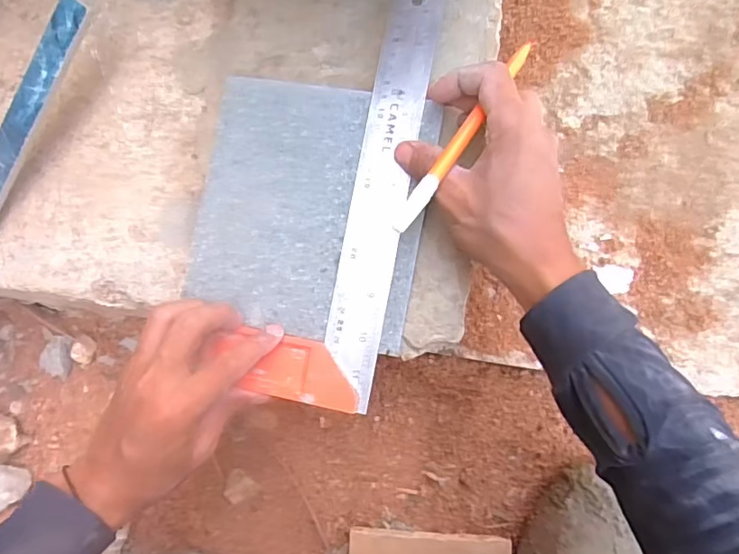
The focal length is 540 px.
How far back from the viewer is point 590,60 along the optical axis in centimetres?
48.4

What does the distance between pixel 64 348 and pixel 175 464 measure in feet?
0.936

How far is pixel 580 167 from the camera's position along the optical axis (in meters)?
0.474

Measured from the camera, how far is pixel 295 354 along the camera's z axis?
14.19 inches

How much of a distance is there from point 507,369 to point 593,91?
0.254 metres

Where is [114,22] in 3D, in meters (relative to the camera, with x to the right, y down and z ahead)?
(-0.206, -0.205, 0.420)

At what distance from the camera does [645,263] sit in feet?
1.521

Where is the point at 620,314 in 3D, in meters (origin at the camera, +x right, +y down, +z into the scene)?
(0.133, 0.020, 0.294)

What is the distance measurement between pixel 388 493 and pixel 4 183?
41.5cm

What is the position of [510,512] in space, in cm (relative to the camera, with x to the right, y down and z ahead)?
(12.6, 21.2, 49.1)

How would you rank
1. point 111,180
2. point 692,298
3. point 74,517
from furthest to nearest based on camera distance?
point 692,298 → point 111,180 → point 74,517

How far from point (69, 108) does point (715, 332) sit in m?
0.555

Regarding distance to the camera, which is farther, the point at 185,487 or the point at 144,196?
the point at 185,487

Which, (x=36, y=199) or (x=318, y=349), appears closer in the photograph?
(x=318, y=349)

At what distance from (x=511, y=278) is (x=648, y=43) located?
315 millimetres

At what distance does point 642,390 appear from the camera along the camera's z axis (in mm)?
276

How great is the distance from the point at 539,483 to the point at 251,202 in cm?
35.4

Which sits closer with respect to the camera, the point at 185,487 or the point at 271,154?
the point at 271,154

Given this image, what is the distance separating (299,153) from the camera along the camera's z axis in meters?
0.375

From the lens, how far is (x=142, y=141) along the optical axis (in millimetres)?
408

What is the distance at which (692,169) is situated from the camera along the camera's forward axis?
471mm

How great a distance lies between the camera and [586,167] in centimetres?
47.4

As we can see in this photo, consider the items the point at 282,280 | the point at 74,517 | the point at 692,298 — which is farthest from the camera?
the point at 692,298
